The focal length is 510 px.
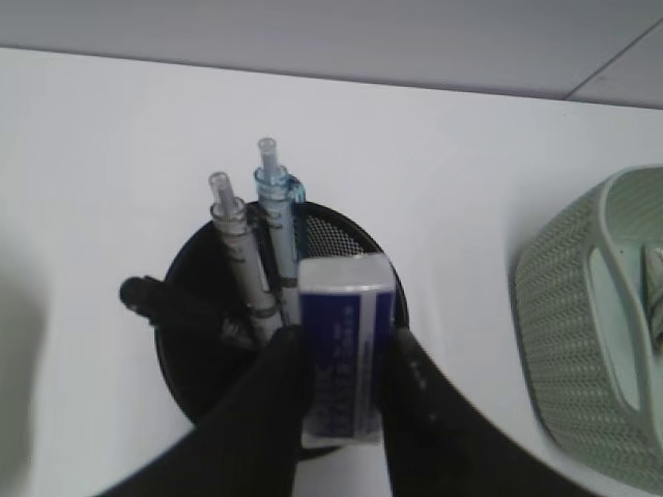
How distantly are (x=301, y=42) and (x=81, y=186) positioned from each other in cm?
14.2

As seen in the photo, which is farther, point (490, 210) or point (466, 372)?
point (490, 210)

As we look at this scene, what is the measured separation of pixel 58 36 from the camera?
0.27m

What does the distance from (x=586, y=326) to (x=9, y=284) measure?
262 mm

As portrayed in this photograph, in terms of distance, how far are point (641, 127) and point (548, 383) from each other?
0.22 metres

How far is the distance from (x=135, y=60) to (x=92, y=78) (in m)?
0.03

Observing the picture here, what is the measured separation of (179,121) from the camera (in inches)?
11.17

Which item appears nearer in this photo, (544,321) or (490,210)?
(544,321)

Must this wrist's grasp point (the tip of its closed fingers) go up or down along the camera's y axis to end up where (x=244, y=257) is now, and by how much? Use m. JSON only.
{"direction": "up", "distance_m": 0.026}

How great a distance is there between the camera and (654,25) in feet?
1.00

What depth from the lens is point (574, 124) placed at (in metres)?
0.36

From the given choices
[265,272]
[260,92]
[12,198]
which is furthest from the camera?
[260,92]

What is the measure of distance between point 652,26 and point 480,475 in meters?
0.33

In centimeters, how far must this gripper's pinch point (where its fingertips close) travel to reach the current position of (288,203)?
6.6

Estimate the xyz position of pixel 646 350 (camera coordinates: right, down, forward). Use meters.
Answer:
(0.118, 0.045, 0.193)

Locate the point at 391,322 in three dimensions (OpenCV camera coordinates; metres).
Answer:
(0.013, 0.020, 0.111)

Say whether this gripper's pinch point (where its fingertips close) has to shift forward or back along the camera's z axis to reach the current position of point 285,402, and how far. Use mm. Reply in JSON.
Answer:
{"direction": "back", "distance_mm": 32}

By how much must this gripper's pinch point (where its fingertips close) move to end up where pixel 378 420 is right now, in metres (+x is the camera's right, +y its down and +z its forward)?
(0.008, 0.010, 0.000)

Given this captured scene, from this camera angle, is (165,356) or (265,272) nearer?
(165,356)

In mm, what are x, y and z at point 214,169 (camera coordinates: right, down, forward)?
(-64, -33, 280)

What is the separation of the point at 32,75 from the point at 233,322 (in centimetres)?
19.5

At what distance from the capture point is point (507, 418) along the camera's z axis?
0.906 ft

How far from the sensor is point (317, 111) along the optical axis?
12.20 inches

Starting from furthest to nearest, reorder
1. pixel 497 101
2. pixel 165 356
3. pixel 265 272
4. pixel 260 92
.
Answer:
pixel 497 101 → pixel 260 92 → pixel 265 272 → pixel 165 356

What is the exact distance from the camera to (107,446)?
22.5 centimetres

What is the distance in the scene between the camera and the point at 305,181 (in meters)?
0.29

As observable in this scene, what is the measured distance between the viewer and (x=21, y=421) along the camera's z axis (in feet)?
0.72
